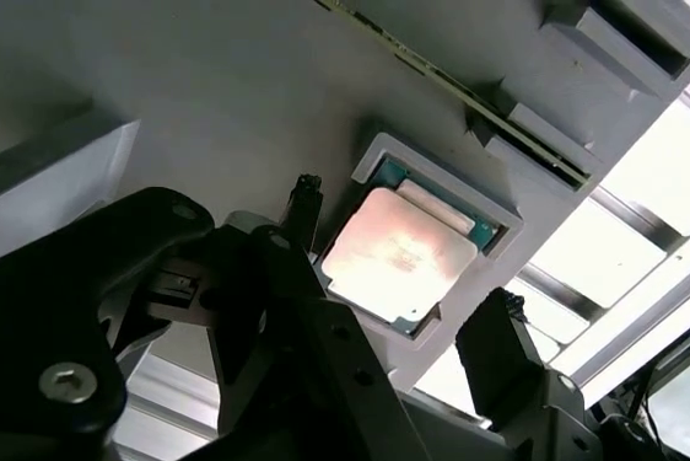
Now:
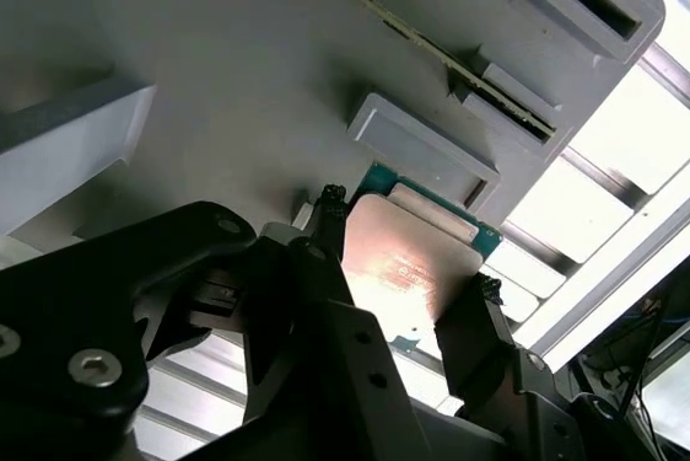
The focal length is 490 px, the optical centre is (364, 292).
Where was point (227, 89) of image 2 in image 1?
[218, 125]
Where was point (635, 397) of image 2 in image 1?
[641, 407]
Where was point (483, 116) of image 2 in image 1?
[506, 158]
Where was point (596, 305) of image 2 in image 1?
[621, 350]
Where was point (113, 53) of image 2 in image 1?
[90, 86]
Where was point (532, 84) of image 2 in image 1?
[560, 120]
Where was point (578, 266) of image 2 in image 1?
[604, 310]
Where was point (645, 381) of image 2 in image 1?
[651, 391]
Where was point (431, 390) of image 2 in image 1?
hidden
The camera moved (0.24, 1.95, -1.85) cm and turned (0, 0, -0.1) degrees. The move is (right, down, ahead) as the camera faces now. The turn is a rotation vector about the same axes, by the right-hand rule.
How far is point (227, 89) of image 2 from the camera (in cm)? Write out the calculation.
Match in image 1: (218, 125)
Lens distortion: small
Corrected for the turn = (218, 125) rotated by (0, 0, 0.1) degrees = (218, 125)
Parallax in y = 125 − 89 = 36 px
Pixels from centre = 125 − 292 = -167 px
Depth = (focal length × move down − pixels from centre × move ahead) ÷ parallax = (490 × 1.95 − (-167) × (-1.85)) ÷ 36 = (955.5 − 308.95) ÷ 36 = 646.55 ÷ 36 = 18.0 cm
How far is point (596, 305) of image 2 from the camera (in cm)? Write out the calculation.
Match in image 1: (621, 350)
Lens distortion: small
Corrected for the turn = (621, 350) rotated by (0, 0, 0.1) degrees = (621, 350)
Parallax in y = 350 − 305 = 45 px
Pixels from centre = 350 − 292 = 58 px
Depth = (focal length × move down − pixels from centre × move ahead) ÷ parallax = (490 × 1.95 − 58 × (-1.85)) ÷ 45 = (955.5 − (-107.3)) ÷ 45 = 1062.8 ÷ 45 = 23.6 cm
